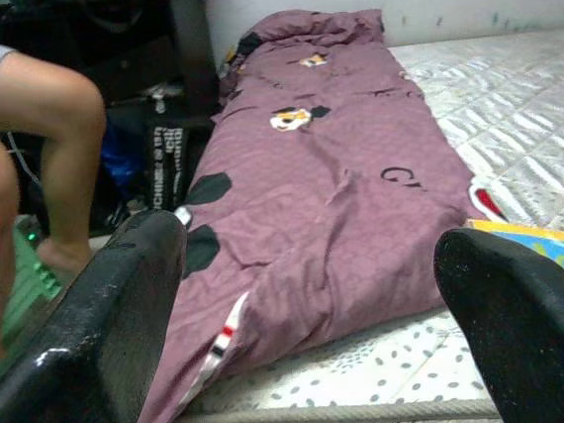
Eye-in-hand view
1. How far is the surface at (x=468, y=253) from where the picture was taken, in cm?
Roughly 8.6 centimeters from the viewpoint.
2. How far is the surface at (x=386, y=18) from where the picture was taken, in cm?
Its depth is about 137.6 centimeters.
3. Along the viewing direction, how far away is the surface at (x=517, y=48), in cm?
Somewhere near 119.7 centimeters.
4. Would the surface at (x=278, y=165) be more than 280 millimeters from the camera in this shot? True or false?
True
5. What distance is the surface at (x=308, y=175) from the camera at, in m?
Close to 0.572 meters.
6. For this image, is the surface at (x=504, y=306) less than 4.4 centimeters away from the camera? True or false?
False
